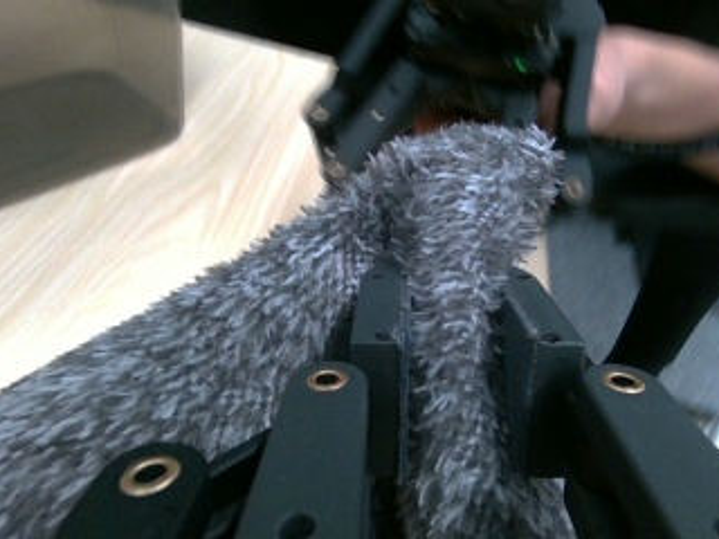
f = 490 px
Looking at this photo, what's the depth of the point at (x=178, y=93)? ~0.348 metres
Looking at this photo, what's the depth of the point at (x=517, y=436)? ~0.080 metres
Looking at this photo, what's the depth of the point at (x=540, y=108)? ~0.158 metres
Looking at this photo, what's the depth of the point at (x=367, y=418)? ~0.065 metres
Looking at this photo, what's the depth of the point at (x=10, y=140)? ~0.283 metres
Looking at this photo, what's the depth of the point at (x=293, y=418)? ~0.064 metres
